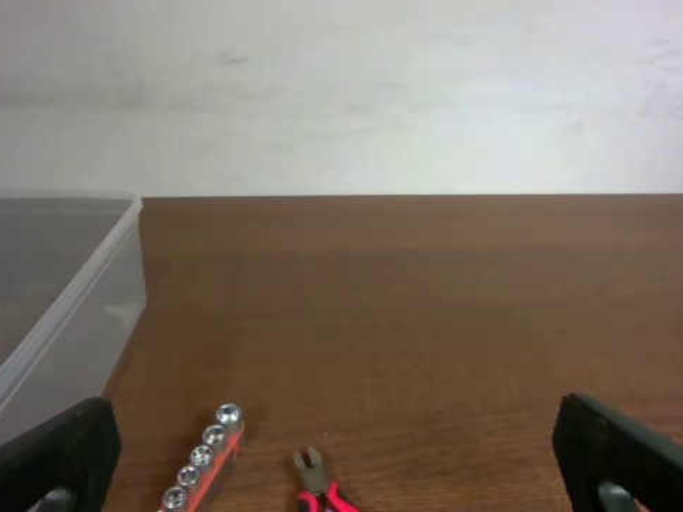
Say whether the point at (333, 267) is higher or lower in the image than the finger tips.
higher
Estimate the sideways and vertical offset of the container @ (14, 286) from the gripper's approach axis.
left by 28.8 cm, down by 13.0 cm
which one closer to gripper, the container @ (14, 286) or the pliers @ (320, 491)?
the pliers
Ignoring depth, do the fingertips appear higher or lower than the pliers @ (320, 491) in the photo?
higher
